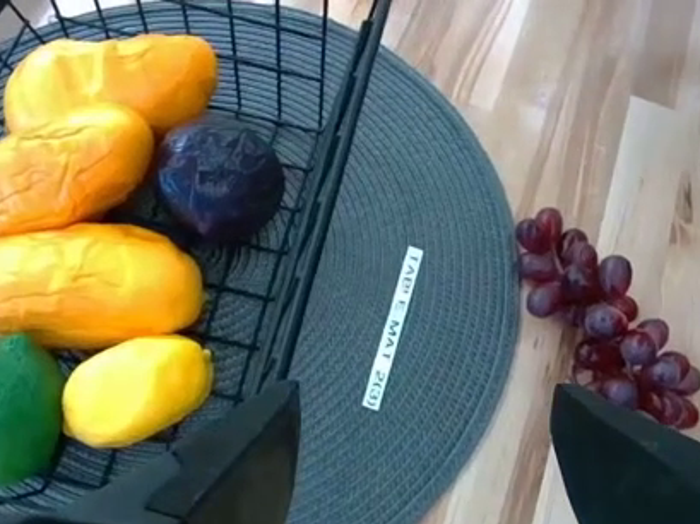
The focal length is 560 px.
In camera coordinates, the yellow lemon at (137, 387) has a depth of 24.4 cm.
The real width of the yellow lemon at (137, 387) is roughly 4.3 cm.
